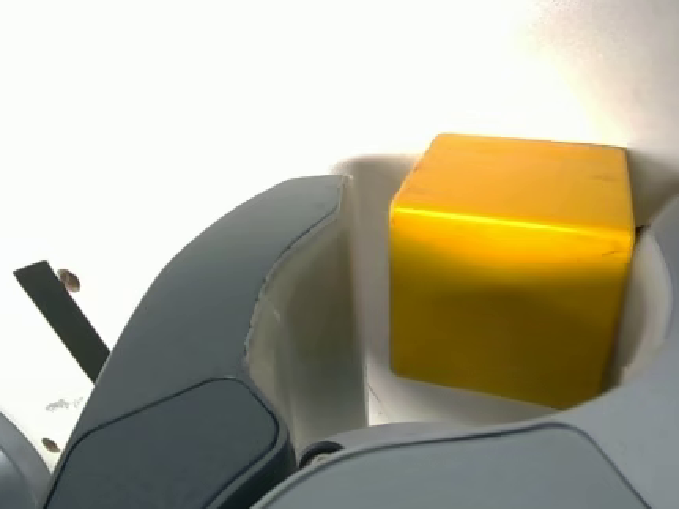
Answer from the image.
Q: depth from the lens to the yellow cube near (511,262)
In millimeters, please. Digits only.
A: 101
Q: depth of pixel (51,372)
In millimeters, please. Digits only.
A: 243
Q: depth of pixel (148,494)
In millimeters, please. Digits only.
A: 64
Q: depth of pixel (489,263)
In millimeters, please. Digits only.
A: 103
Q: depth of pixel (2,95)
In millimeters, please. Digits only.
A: 181
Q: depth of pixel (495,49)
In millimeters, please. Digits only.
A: 128
